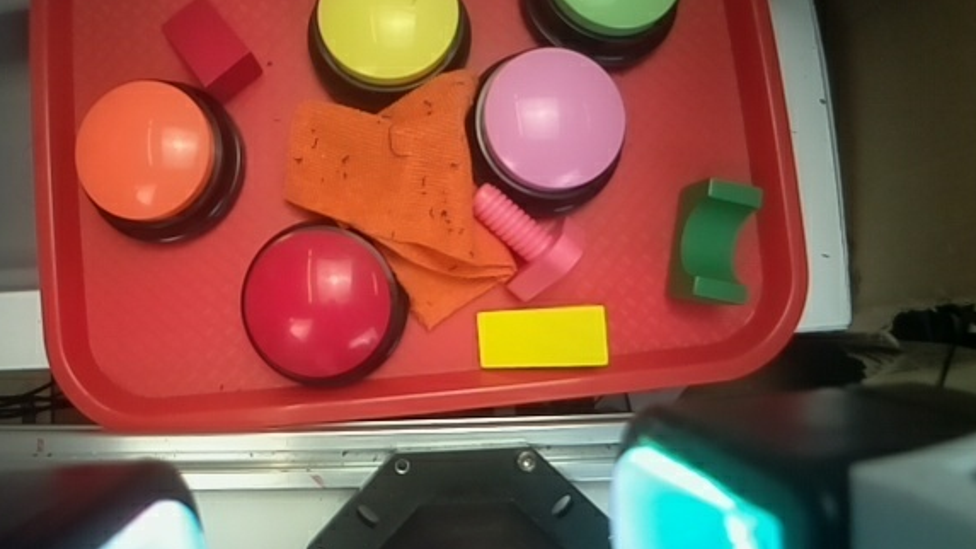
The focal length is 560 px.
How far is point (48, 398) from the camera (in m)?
0.309
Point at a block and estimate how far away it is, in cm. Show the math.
Pixel: (714, 239)
Edge pixels: (705, 302), (724, 180)
Size in the image = √((724 − 705)² + (302 − 180)²) = 123 px
Real size ≈ 6.3 cm
Distance = focal length × real size ÷ size in the image = 560 × 6.3 ÷ 123 = 28.7 cm
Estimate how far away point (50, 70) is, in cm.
29.0
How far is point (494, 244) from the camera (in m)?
0.275
